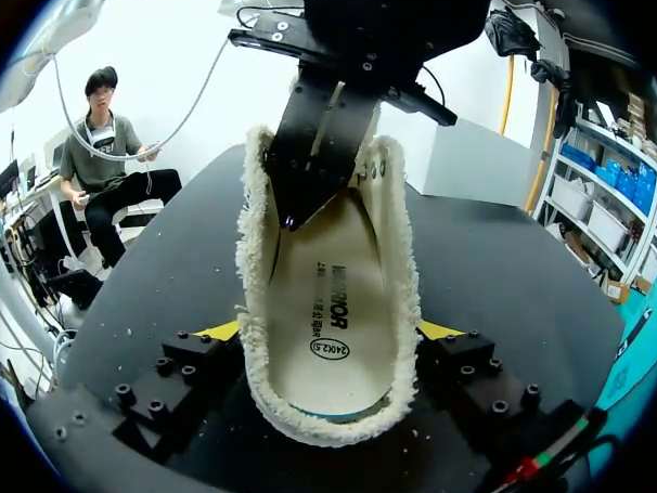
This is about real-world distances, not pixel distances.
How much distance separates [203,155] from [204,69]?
57.3 cm

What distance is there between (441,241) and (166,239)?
0.29 meters

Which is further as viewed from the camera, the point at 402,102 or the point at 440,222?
the point at 440,222

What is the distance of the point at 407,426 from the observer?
0.270ft

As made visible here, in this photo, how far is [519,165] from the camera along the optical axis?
1.070ft

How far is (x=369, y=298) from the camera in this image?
116mm

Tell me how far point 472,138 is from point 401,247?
0.33 m

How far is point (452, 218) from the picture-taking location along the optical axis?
282mm

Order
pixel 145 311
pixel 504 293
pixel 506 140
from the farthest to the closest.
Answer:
pixel 506 140, pixel 504 293, pixel 145 311

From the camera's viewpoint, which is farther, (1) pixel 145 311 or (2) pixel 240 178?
(2) pixel 240 178

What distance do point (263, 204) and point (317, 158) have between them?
0.127 feet

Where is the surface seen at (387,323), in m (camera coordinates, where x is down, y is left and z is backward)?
(0.036, -0.028, -0.101)

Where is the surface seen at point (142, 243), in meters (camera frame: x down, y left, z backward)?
(-0.002, 0.194, -0.180)

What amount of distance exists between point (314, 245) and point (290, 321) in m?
0.05

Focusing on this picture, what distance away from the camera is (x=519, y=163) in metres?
0.32

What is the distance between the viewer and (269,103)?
1.12m

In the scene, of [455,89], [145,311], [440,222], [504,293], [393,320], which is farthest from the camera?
[455,89]

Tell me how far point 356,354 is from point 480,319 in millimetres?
119

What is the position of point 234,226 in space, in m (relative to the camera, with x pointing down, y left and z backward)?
(-0.019, 0.095, -0.217)

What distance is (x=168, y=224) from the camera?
0.693ft

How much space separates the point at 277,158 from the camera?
109 mm

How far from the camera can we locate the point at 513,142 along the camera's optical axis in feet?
0.97
